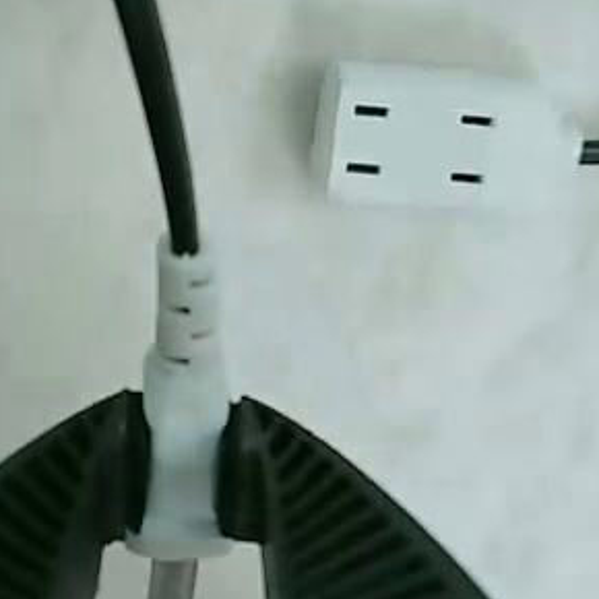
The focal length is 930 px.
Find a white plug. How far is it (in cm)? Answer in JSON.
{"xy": [422, 135], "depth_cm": 19.3}
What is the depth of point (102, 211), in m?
0.21
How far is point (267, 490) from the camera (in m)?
0.11
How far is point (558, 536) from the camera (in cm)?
24.4
